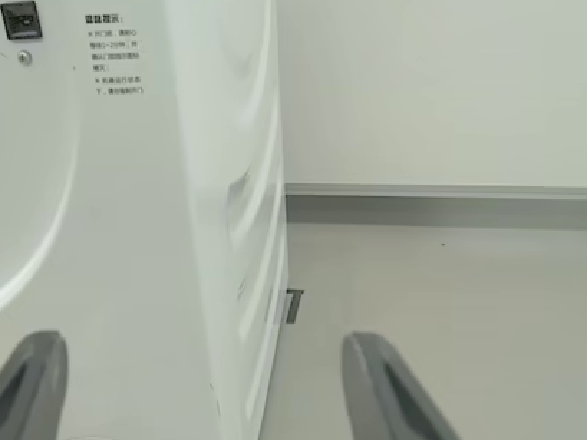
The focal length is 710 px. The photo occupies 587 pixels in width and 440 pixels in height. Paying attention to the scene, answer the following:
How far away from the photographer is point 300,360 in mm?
834

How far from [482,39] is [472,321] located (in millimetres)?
363

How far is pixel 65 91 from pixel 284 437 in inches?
17.15

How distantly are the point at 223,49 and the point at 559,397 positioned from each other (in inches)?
19.64

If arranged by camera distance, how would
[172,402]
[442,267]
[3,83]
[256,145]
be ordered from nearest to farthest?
1. [3,83]
2. [172,402]
3. [256,145]
4. [442,267]

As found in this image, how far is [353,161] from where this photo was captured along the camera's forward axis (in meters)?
1.064

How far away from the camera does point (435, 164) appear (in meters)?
1.055

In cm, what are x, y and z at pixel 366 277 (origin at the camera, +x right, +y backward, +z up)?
(9.8, -100.3, -8.1)

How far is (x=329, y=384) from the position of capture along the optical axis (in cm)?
79.1

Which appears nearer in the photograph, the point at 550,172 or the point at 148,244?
the point at 148,244

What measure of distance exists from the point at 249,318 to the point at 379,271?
41.4cm

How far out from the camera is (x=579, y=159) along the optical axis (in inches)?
40.72

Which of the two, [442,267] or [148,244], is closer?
[148,244]

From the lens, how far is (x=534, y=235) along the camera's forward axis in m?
1.083

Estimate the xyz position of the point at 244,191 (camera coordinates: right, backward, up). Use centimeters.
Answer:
(-4.2, -60.2, 2.4)

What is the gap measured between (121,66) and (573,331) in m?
0.651

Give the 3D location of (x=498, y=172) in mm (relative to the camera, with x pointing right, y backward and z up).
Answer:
(277, -1052, 60)

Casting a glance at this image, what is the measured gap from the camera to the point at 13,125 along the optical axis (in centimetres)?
44.8

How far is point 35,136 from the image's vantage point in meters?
0.449

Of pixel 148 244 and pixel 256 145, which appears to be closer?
pixel 148 244

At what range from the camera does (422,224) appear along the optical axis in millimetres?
1142

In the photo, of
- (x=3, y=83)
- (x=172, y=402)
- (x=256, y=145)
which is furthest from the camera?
(x=256, y=145)

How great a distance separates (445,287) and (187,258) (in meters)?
0.578
